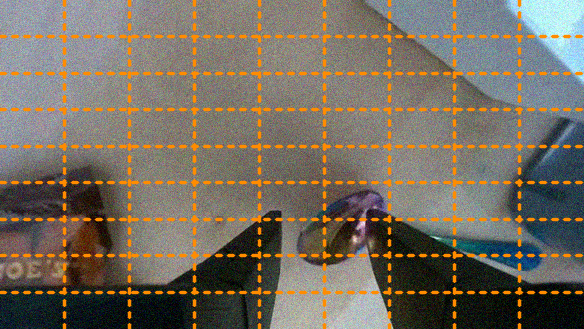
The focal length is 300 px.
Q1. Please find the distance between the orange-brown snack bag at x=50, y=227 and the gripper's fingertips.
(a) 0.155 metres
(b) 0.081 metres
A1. b

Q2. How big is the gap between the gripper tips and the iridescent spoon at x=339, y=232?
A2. 0.010 metres

